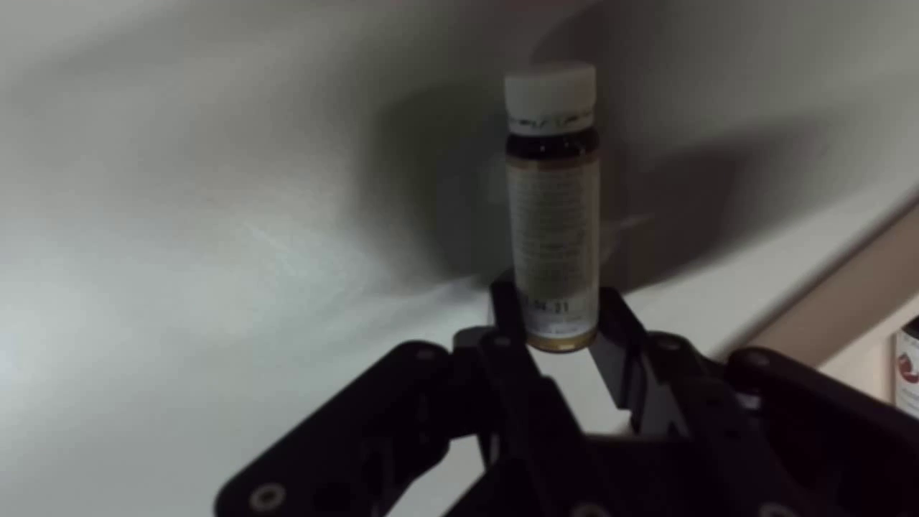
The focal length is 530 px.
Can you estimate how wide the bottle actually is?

approx. 2.4 centimetres

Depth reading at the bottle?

approx. 13.5 centimetres

